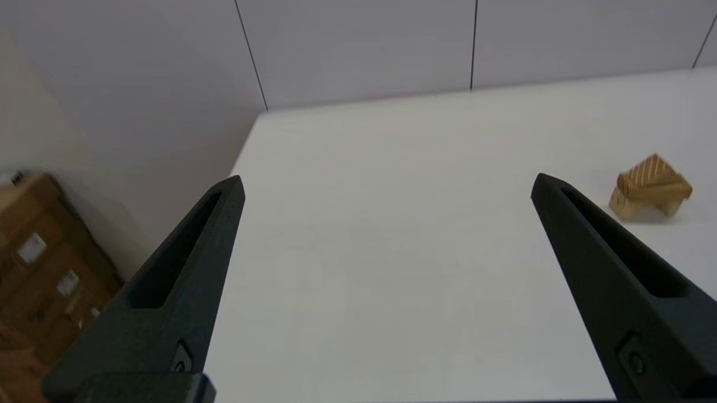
Prompt: How far from the camera would you say the rectangular block at column 657, row 189 is? [centimeters] Roughly is fine.
Response: 40 cm

Prompt: Depth reading at pixel column 0, row 177? [centimeters] Roughly is fine.
Response: 92 cm

Prompt: which one is more distant pixel column 374, row 182 or pixel column 570, row 336
Response: pixel column 374, row 182

